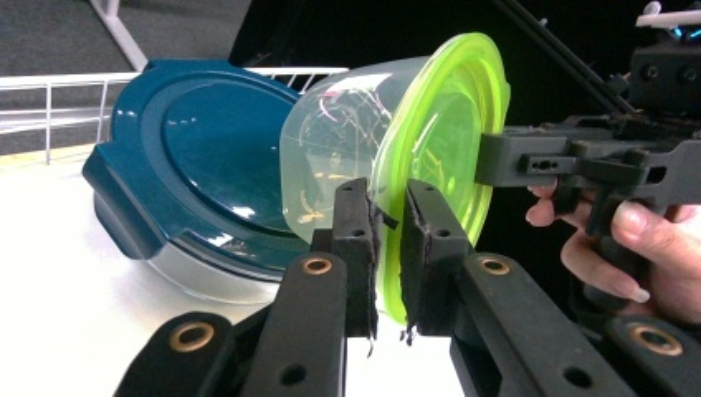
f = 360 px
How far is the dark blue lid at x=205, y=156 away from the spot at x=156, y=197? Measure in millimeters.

Approx. 36 millimeters

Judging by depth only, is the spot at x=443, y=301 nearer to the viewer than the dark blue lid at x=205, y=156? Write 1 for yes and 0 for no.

1

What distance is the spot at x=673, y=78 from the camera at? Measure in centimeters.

Approx. 17.4 centimeters

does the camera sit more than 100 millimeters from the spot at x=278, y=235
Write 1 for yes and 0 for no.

1

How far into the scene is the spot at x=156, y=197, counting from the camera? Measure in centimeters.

Approx. 14.4 centimeters

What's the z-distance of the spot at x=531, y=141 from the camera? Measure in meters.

Approx. 0.173 meters

